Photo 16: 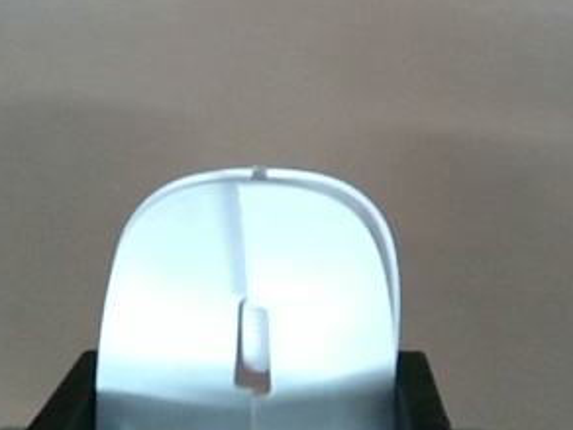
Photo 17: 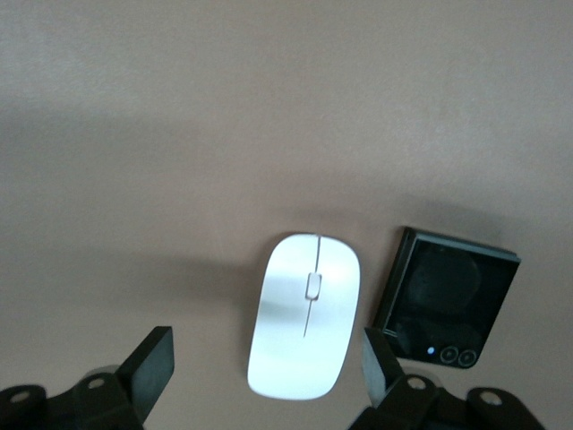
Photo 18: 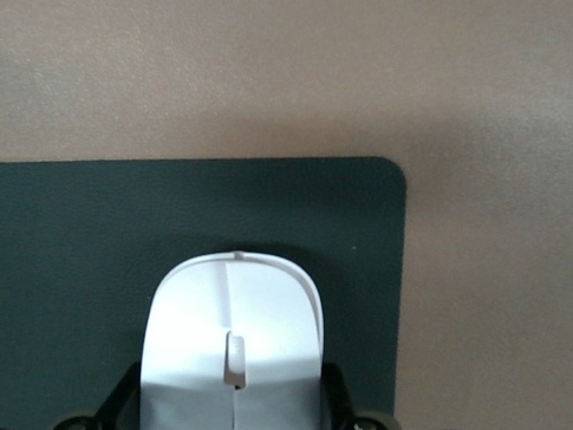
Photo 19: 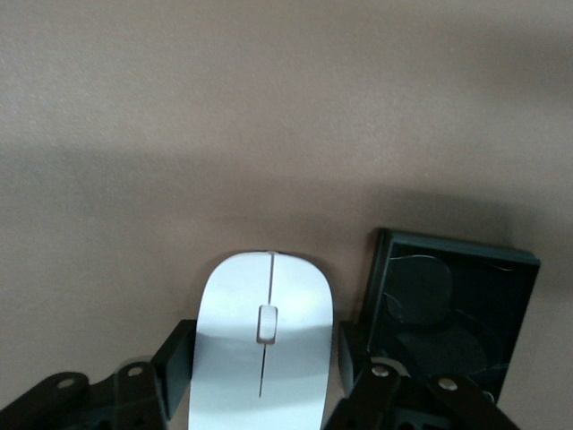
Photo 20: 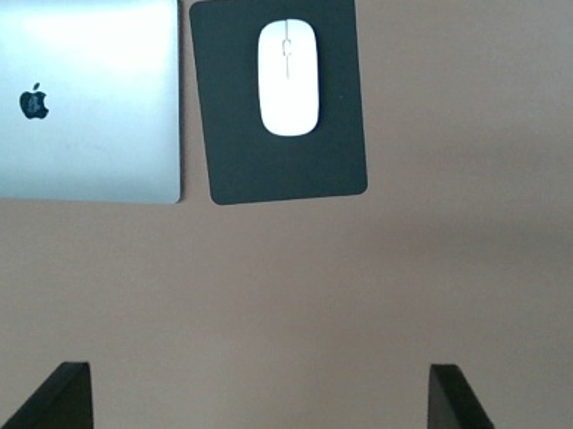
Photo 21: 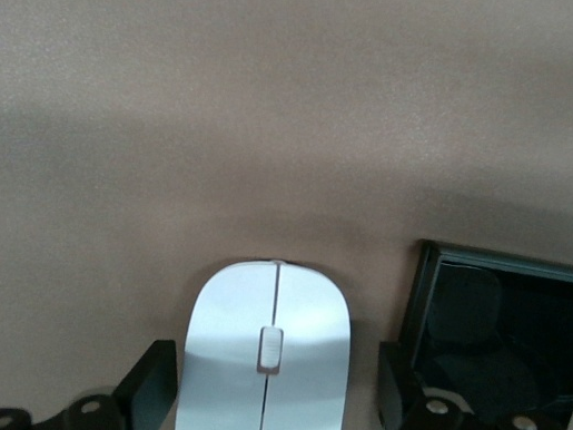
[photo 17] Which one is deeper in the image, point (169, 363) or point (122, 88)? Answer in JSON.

{"result": "point (122, 88)"}

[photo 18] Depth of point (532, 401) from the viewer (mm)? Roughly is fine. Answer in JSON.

{"result_mm": 183}

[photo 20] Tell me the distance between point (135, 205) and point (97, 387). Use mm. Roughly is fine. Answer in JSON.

{"result_mm": 222}

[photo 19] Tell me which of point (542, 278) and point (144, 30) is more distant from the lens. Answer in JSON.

{"result": "point (542, 278)"}

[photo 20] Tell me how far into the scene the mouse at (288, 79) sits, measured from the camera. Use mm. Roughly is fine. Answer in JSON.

{"result_mm": 551}

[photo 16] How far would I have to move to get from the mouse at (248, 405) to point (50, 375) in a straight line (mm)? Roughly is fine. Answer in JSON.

{"result_mm": 177}

